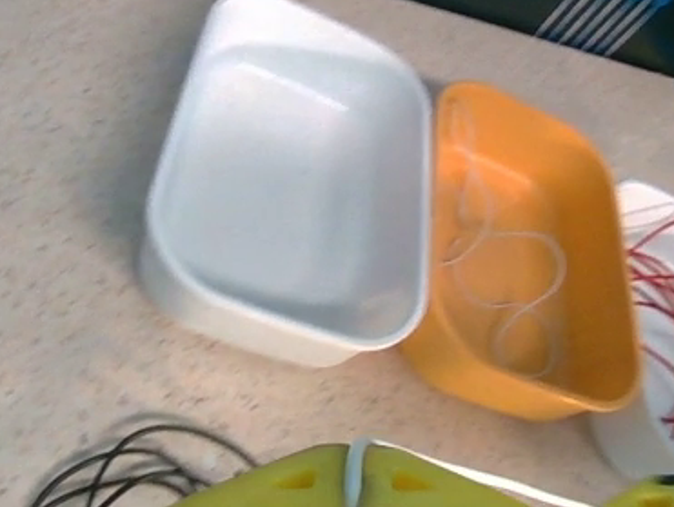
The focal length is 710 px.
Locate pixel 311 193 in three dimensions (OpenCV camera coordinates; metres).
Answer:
(-0.018, -0.042, 0.487)

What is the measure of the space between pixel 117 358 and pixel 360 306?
15.3 centimetres

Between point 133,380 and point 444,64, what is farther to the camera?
point 444,64

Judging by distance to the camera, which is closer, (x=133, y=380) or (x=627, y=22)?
(x=133, y=380)

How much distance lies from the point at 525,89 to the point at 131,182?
422 mm

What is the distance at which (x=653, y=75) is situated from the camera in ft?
2.76

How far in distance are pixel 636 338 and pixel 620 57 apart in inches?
18.86

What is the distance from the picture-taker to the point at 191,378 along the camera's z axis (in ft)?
1.26

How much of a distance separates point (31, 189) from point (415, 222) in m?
0.22

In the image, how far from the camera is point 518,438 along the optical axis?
1.538 ft

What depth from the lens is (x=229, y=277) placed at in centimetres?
42.4

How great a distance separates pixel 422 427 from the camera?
1.437 ft

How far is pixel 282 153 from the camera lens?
493mm

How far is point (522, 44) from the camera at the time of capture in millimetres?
730

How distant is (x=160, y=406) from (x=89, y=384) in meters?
0.04

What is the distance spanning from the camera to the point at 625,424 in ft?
1.52

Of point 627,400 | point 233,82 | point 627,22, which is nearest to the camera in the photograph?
point 627,400

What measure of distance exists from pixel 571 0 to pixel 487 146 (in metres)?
0.26

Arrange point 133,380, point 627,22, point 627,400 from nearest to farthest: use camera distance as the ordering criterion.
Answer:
point 133,380 → point 627,400 → point 627,22

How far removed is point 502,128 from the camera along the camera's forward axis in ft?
1.84

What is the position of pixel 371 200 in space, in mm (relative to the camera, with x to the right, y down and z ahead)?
(24, -37, 497)

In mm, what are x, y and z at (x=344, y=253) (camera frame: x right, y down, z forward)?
(5, 0, 475)

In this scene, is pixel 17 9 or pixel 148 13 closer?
pixel 17 9
